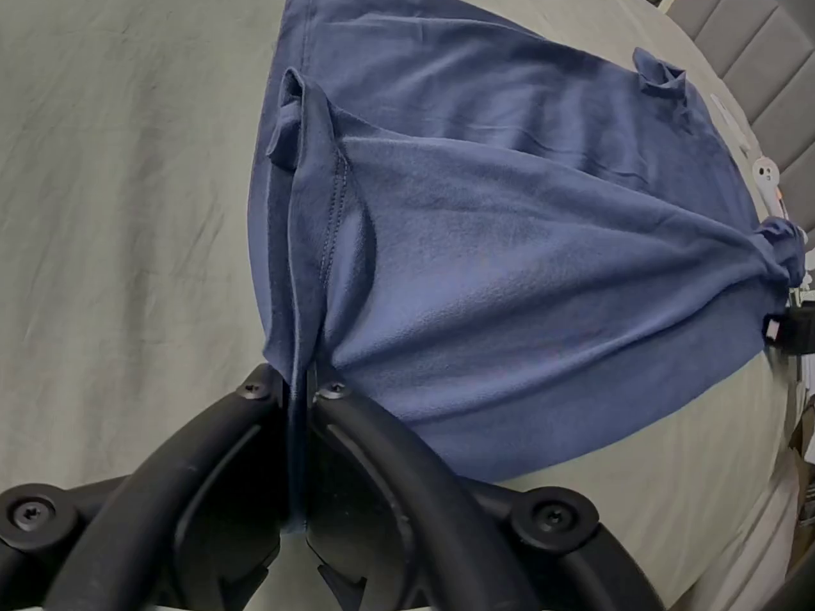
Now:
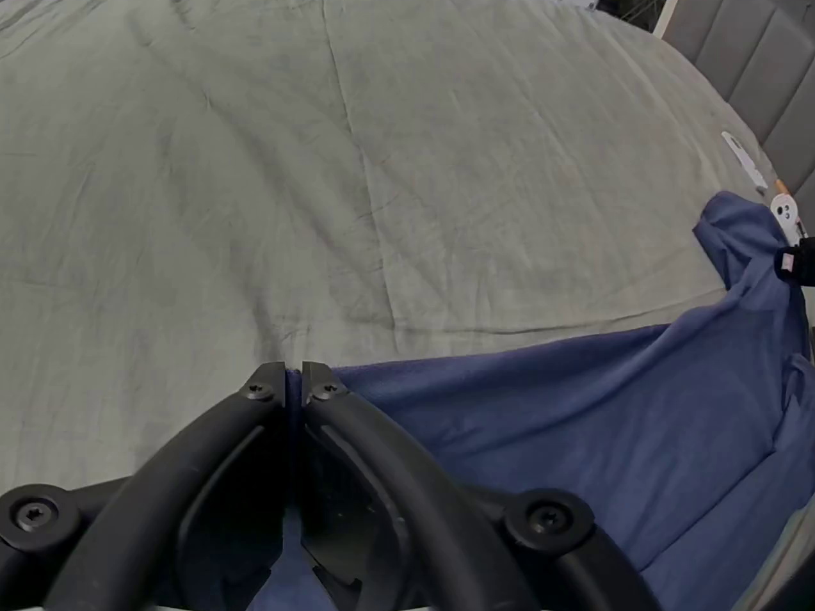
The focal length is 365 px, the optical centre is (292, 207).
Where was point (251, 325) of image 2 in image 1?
[270, 57]
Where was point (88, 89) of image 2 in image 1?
out of view
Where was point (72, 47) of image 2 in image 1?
out of view
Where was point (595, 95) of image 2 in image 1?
[586, 14]
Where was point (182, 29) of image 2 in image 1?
out of view
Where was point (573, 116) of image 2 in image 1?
[563, 17]
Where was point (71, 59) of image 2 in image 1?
out of view
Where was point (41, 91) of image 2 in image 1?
out of view
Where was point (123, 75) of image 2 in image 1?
out of view
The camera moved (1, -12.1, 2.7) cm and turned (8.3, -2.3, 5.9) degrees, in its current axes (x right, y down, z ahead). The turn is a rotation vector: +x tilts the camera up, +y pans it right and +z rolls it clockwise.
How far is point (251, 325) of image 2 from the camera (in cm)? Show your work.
Same point in image 1: (270, 57)
Lens distortion: too large to triangulate
Estimated depth ≈ 18.9 cm
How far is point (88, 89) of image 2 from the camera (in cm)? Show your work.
Same point in image 1: out of view, so can't triangulate
Estimated depth ≈ 33.1 cm
